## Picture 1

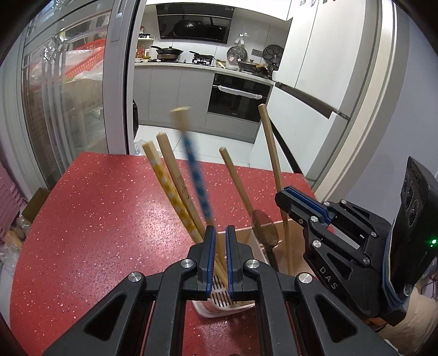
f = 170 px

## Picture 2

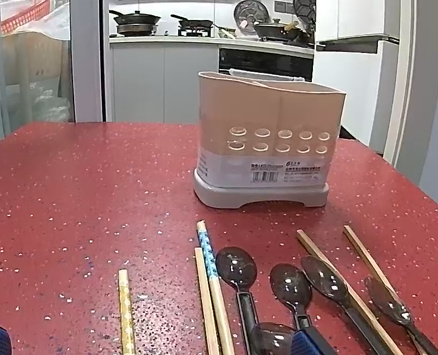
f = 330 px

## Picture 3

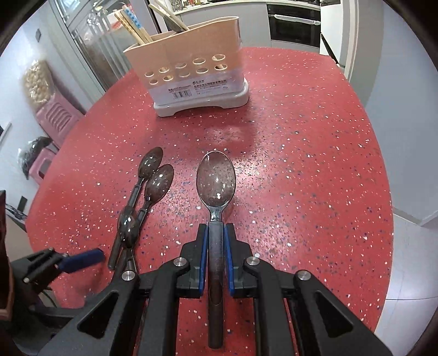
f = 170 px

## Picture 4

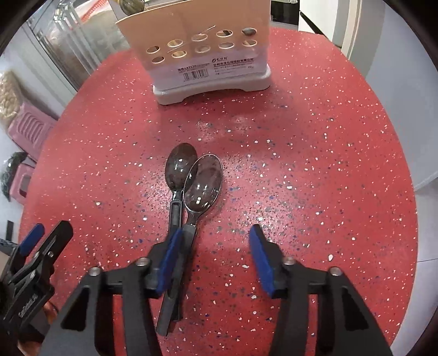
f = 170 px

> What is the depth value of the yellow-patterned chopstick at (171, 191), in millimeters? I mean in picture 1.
Close to 117 mm.
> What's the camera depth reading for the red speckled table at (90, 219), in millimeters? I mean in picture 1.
Somewhere near 261 mm.
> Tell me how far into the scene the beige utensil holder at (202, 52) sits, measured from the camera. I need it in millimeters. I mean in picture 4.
Close to 129 mm.
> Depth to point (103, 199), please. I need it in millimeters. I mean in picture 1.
306 mm from the camera.
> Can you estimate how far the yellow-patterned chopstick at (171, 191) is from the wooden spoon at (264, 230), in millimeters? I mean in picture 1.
Estimated: 101 mm.
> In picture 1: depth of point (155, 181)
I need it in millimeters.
It's 384 mm away.
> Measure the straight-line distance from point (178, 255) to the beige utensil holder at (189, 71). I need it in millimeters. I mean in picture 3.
It comes to 212 mm.
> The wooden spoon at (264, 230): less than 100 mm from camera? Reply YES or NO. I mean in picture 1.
NO
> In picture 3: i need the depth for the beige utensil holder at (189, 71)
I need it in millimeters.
It's 176 mm away.
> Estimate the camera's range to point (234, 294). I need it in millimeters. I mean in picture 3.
The depth is 67 mm.
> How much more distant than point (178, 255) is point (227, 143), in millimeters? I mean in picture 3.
51 mm more distance.
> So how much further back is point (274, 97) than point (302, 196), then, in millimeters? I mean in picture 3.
78 mm farther.
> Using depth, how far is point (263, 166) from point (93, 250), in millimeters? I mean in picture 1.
1054 mm
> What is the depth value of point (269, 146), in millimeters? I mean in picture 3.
I'd say 181 mm.
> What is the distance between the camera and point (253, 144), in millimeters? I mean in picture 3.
Somewhere near 187 mm.
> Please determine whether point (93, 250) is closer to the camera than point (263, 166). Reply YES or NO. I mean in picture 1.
YES
